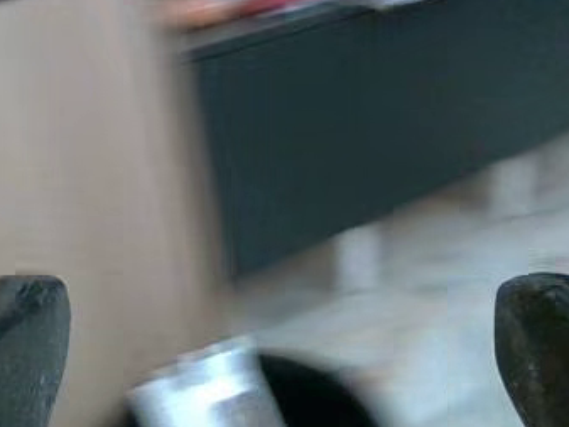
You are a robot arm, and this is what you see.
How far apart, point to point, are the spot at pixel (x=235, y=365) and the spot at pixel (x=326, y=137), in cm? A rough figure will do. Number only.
35
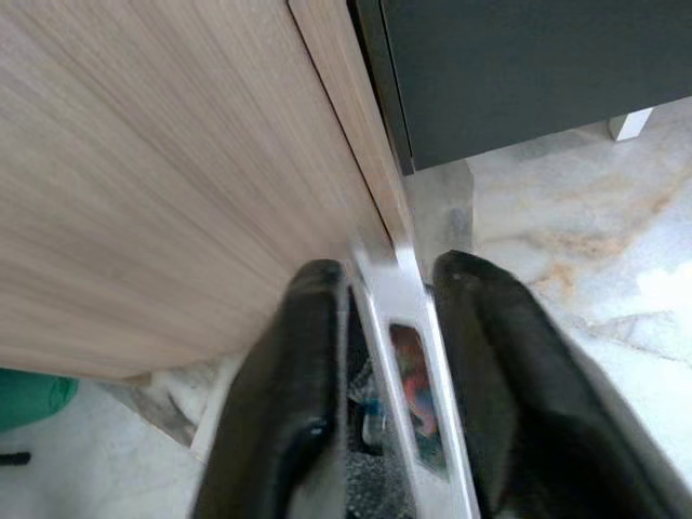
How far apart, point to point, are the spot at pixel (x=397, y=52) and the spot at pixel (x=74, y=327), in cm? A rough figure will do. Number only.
44
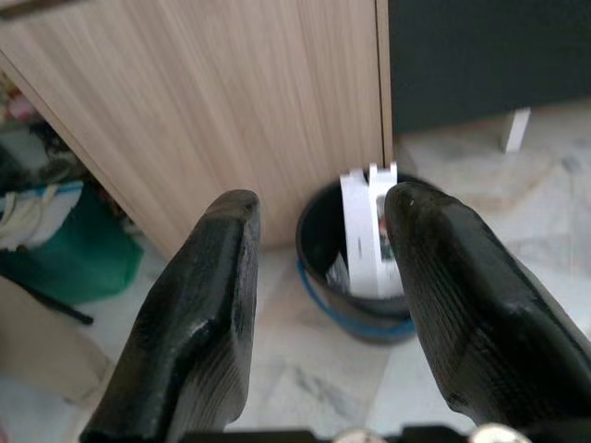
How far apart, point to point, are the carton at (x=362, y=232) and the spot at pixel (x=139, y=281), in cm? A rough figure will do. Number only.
67
